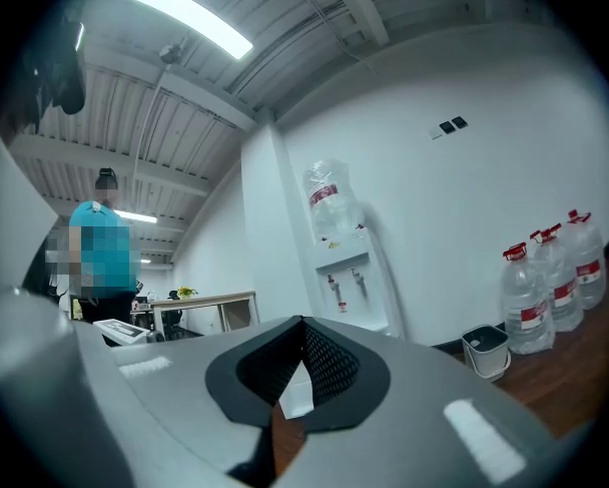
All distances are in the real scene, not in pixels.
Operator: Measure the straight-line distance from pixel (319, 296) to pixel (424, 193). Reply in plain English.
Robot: My estimate is 91.3 centimetres.
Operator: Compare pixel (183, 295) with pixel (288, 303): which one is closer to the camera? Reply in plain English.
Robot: The closer one is pixel (288, 303).
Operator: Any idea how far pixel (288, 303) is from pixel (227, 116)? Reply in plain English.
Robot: Approximately 212.7 centimetres.
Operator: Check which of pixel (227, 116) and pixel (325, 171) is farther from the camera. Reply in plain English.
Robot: It would be pixel (227, 116).
